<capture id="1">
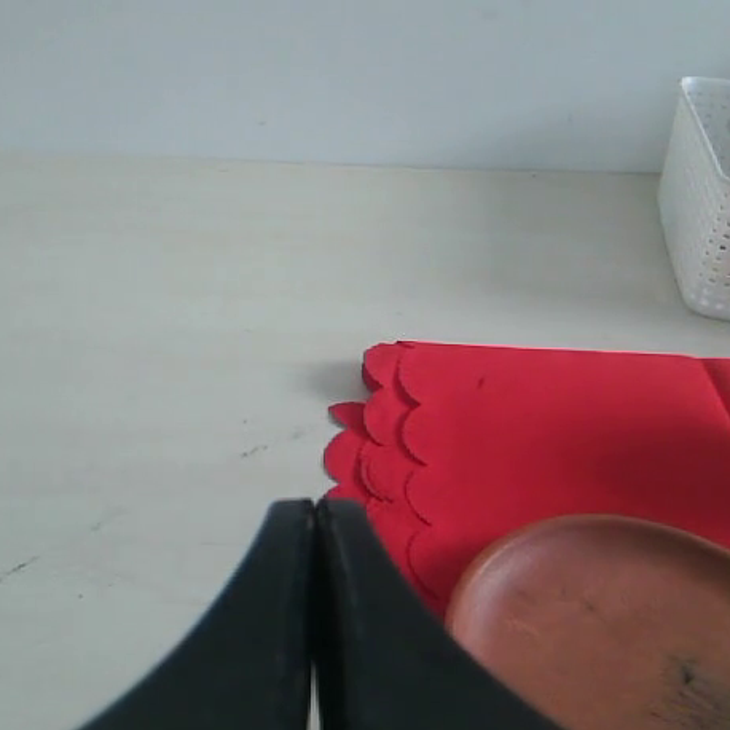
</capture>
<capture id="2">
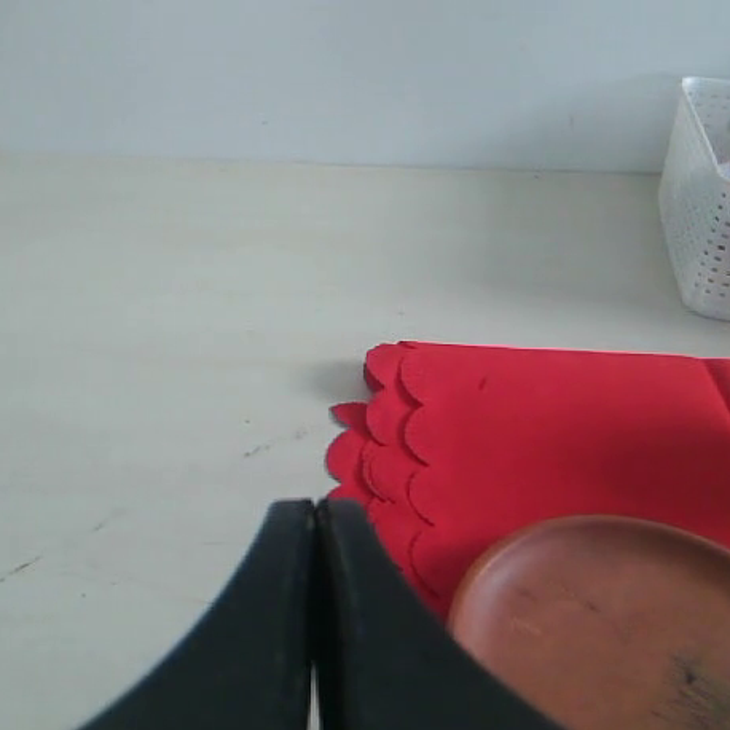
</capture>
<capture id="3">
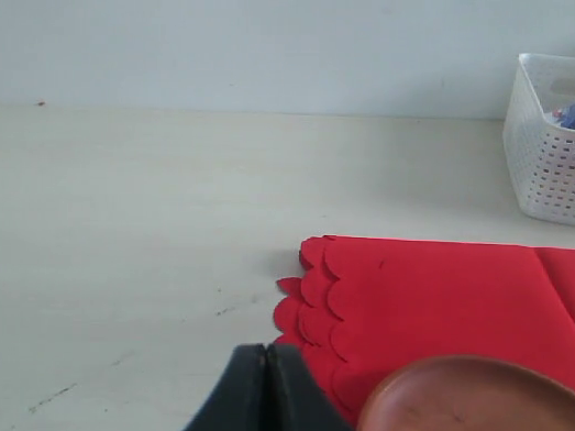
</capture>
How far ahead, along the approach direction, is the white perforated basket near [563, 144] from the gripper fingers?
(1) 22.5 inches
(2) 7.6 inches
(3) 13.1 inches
3

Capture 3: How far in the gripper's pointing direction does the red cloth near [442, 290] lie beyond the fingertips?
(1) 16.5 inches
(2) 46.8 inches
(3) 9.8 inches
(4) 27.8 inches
3

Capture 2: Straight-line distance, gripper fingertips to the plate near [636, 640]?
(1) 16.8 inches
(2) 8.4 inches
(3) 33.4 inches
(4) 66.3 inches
2

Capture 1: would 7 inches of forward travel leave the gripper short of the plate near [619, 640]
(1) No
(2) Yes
1

